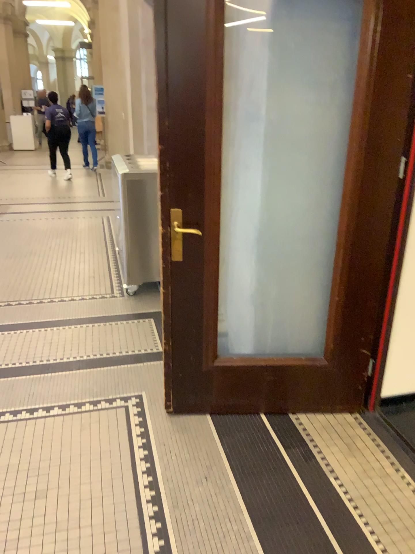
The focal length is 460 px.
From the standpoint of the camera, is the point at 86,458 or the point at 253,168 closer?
the point at 86,458

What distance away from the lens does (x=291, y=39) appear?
1.99m

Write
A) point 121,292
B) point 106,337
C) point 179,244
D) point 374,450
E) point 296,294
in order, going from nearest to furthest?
point 179,244 < point 374,450 < point 296,294 < point 106,337 < point 121,292

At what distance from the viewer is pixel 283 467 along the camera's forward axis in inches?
81.2

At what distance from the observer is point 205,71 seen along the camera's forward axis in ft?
5.95

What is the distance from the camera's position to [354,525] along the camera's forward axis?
178cm

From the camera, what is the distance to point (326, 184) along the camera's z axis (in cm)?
221

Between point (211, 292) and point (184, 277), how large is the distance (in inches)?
5.9

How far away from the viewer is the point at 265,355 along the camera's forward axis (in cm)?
254

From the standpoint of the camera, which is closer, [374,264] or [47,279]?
[374,264]

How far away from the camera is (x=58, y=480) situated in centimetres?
198

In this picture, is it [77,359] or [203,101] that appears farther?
[77,359]

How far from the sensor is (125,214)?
3557mm

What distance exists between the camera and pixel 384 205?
2053mm

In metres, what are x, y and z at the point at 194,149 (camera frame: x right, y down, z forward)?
(-0.06, -0.53, 1.93)

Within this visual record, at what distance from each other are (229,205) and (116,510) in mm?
1615

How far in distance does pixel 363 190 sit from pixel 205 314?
891 mm

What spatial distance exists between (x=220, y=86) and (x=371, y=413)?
1.76m

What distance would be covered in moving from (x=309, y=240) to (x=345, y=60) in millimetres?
820

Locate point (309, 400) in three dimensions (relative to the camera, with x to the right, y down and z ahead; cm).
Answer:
(52, 65, 240)

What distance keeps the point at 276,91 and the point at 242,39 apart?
38cm

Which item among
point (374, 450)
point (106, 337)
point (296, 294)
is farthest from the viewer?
point (106, 337)

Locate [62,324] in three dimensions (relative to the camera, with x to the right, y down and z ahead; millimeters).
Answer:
(-1059, 358, 3367)
